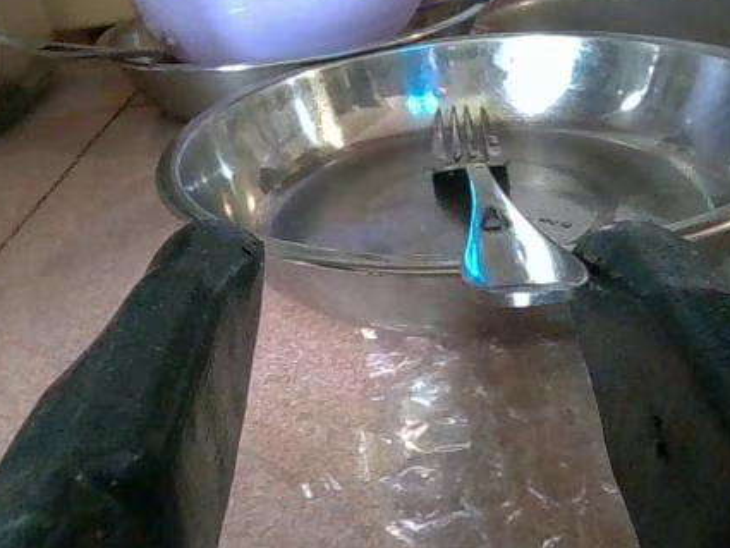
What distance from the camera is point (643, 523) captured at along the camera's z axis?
8.4cm

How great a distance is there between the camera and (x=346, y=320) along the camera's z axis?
16.2cm

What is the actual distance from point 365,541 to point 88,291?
0.117 m

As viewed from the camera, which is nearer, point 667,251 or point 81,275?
point 667,251

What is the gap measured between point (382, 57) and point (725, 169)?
4.48 inches

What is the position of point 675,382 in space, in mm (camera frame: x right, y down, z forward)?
(31, 11, 69)

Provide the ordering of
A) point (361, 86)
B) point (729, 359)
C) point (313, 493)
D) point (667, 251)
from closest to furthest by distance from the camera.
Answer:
1. point (729, 359)
2. point (667, 251)
3. point (313, 493)
4. point (361, 86)

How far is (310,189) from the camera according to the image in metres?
0.216

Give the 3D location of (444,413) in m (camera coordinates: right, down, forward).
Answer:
(0.015, 0.027, 0.136)

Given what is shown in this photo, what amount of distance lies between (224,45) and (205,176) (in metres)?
0.099

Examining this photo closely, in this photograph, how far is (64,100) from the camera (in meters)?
0.341

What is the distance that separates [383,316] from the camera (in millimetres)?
153

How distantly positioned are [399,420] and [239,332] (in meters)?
0.058

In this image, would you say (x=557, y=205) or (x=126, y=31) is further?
(x=126, y=31)

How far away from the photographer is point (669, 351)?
0.231 feet

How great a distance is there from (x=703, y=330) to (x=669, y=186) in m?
0.134

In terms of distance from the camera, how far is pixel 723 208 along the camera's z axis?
137 mm

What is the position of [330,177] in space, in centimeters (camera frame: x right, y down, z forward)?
(-1.2, -3.1, 22.0)

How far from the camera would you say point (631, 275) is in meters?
0.083

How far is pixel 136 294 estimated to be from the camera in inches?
3.07

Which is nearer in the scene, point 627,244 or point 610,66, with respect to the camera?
point 627,244

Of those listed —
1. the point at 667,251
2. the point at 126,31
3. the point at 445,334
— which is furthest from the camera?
the point at 126,31

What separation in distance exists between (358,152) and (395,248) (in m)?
0.055
